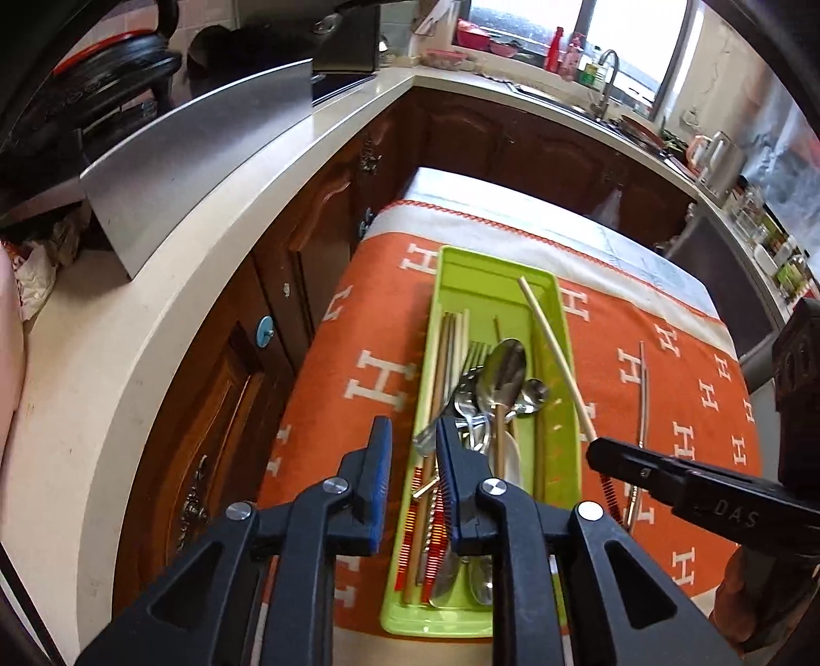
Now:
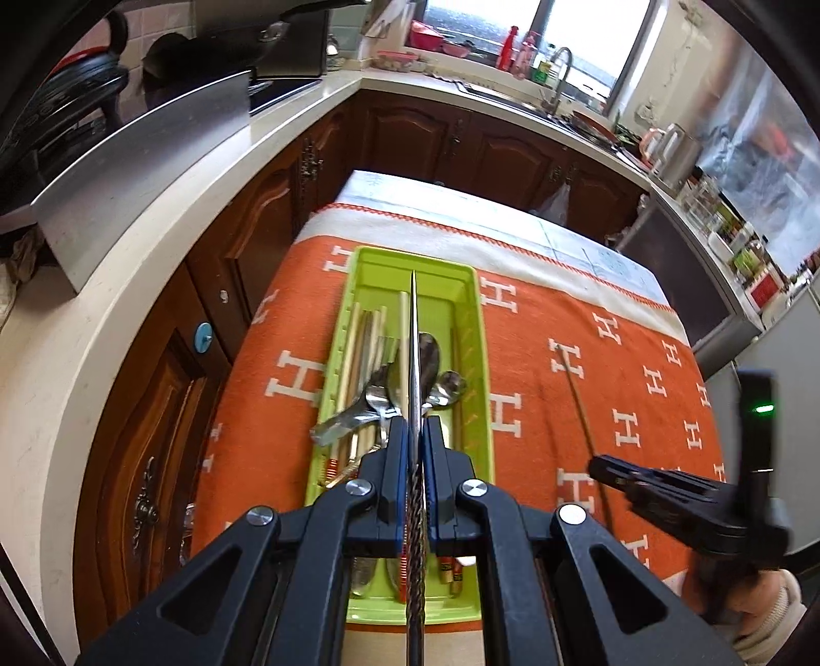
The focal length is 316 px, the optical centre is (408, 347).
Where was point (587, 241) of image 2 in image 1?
[644, 249]
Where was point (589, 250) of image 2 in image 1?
[647, 260]
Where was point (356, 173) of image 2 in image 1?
[422, 170]
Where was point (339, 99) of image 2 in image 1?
[395, 95]
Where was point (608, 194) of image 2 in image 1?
[658, 202]
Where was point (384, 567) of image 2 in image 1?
[465, 576]
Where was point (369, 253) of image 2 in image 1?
[451, 254]
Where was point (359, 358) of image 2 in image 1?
[443, 362]
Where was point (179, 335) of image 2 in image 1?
[240, 328]
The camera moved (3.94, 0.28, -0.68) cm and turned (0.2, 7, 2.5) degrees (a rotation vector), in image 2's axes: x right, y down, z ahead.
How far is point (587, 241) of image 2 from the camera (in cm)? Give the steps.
In image 1: (644, 249)
Lens distortion: too large to triangulate
Depth ≈ 51.9 cm
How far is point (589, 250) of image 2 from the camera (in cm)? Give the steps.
In image 1: (647, 260)
Lens distortion: too large to triangulate
Depth ≈ 50.0 cm
